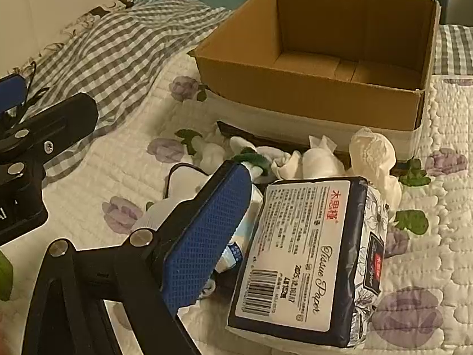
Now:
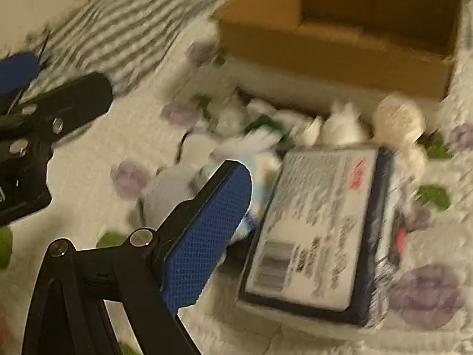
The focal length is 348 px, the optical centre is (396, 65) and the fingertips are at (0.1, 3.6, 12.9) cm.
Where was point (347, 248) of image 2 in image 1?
[327, 274]
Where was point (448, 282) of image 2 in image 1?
[426, 303]
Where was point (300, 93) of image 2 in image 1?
[278, 128]
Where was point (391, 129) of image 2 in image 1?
[366, 160]
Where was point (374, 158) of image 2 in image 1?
[350, 189]
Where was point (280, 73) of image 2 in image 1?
[259, 109]
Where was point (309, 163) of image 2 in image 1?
[289, 195]
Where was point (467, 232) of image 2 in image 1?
[443, 255]
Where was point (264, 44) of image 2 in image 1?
[242, 80]
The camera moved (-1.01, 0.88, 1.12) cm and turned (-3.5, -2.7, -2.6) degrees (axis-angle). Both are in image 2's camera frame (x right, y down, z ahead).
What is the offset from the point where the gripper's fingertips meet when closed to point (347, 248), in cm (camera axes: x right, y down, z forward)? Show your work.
Same point in image 1: (327, 274)
Lens distortion: too large to triangulate
Estimated depth ~ 16.0 cm
Right of the camera ~ -2.5 cm
Down from the camera ~ 9.4 cm
Offset = (right, down, depth) - fingertips = (-2.5, 9.4, 16.0) - (0.1, 3.6, 12.9) = (-2.6, 5.8, 3.1) cm
Between the fingers? no
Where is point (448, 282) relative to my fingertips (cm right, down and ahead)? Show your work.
Same point in image 1: (426, 303)
Lens distortion: too large to triangulate
Estimated depth ~ 18.2 cm
Right of the camera ~ 3.2 cm
Down from the camera ~ 13.3 cm
Offset = (right, down, depth) - fingertips = (3.2, 13.3, 18.2) - (0.1, 3.6, 12.9) = (3.1, 9.7, 5.3) cm
Between the fingers? no
